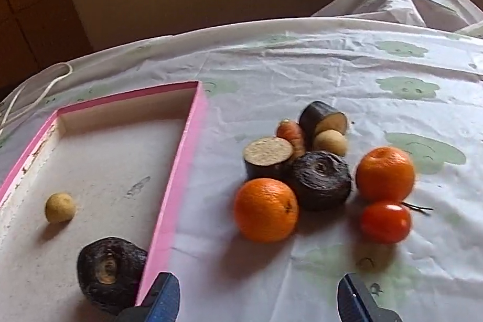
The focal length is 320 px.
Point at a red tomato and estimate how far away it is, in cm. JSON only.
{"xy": [386, 221], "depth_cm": 17.3}
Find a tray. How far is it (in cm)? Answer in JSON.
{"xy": [121, 152], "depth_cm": 28.5}
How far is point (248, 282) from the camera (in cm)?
18.3
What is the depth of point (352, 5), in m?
0.62
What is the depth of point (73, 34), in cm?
137.3
